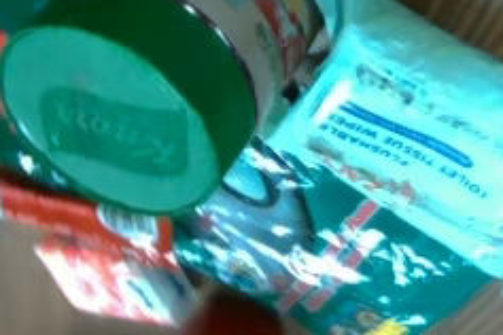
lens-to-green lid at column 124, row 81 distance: 17.1 cm
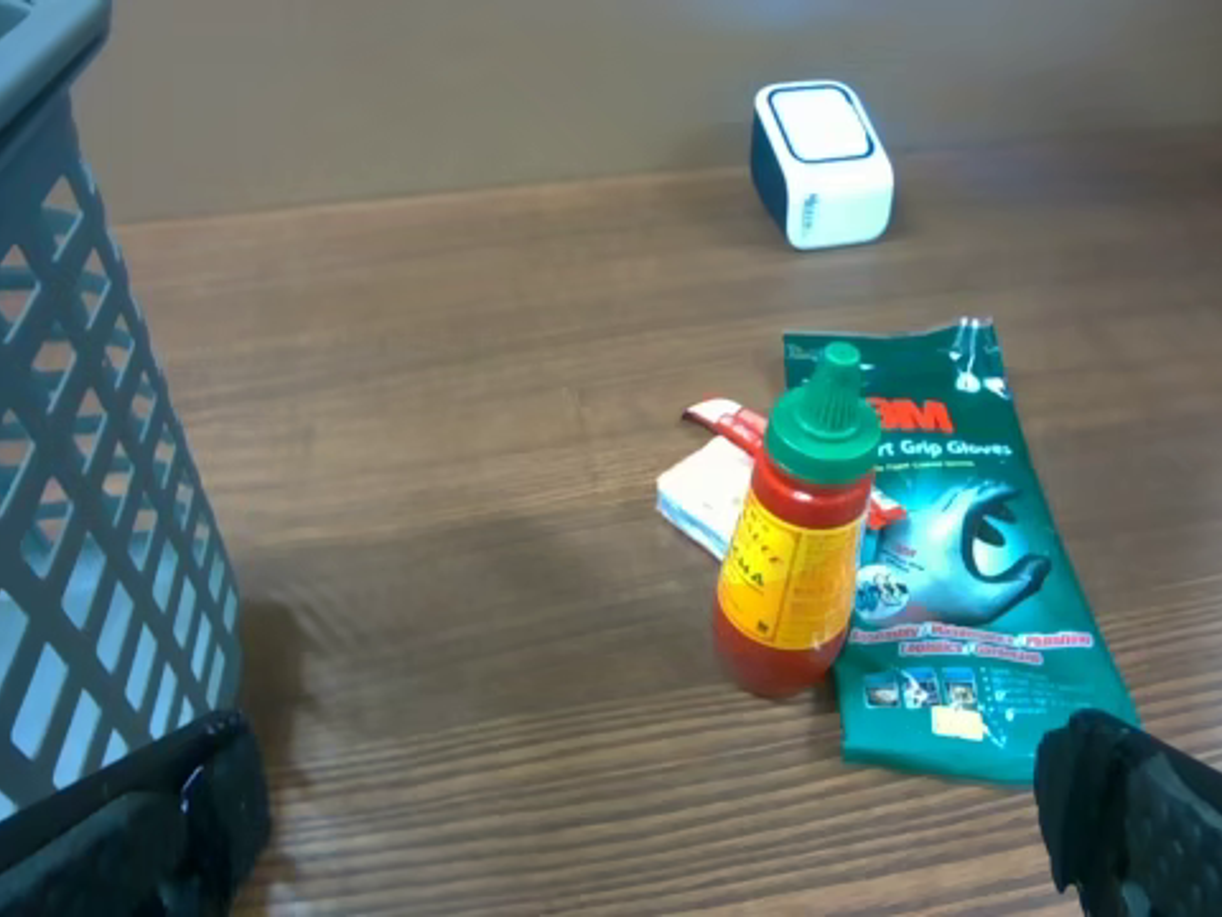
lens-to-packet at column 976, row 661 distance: 37.8 cm
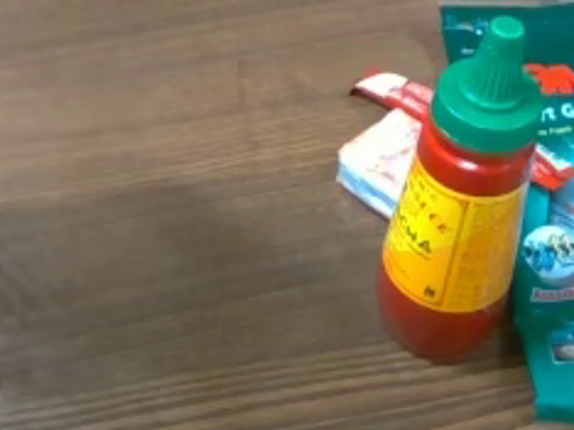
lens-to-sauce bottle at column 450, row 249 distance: 32.6 cm
